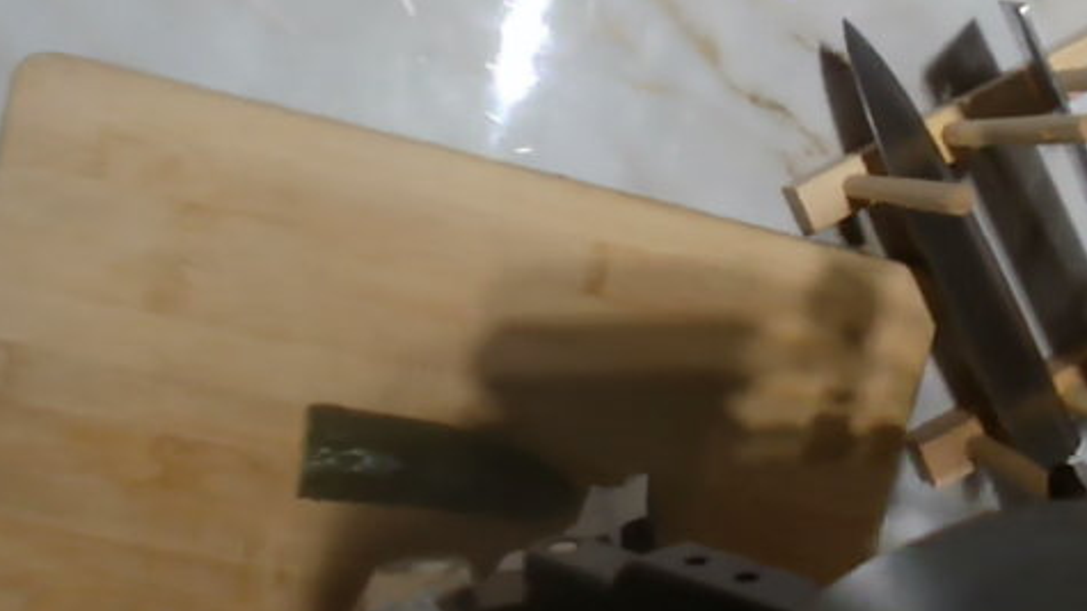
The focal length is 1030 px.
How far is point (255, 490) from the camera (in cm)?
36.3
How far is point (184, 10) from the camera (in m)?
0.365
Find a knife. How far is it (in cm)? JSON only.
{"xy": [950, 257], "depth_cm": 37.6}
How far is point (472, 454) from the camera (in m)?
0.360
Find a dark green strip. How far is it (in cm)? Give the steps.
Position in the image: (433, 463)
Edges: (302, 450), (566, 477)
Span in the image = √((566 − 302)² + (477 − 450)²) = 265 px
Actual span ≈ 9.1 cm
Distance = focal length × actual span / span in the image = 1030 × 9.1 / 265 = 35.4 cm
